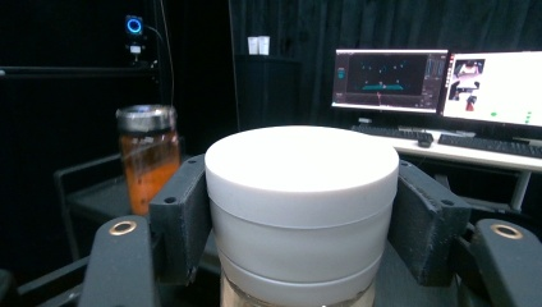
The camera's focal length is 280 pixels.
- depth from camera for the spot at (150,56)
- Around 140 cm.
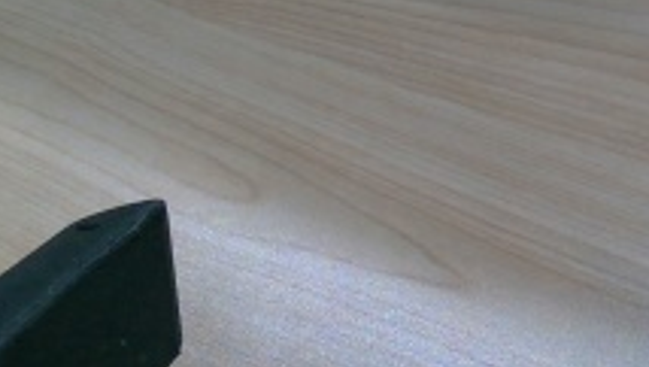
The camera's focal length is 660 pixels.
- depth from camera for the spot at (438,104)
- Around 22 cm.
